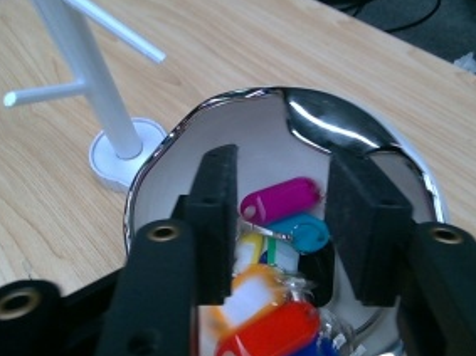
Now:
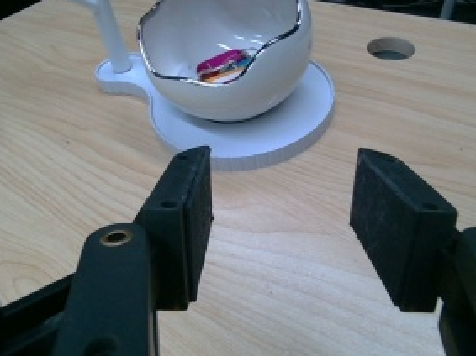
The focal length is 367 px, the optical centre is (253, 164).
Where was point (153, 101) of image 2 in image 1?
hidden
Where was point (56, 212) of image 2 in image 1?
out of view
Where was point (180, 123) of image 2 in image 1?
hidden
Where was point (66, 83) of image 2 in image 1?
[55, 145]
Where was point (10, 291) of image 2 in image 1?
out of view
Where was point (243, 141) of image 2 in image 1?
out of view
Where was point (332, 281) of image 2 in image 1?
out of view
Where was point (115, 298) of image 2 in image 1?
on the gripper
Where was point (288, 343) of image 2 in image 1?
out of view
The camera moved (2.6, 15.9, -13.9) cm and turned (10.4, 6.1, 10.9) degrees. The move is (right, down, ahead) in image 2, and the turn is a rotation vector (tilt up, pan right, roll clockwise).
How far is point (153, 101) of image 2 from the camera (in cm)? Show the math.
Same point in image 1: hidden, so can't triangulate
Estimated depth: about 34.3 cm
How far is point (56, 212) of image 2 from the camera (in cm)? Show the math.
Same point in image 1: out of view, so can't triangulate
Estimated depth: about 27.9 cm
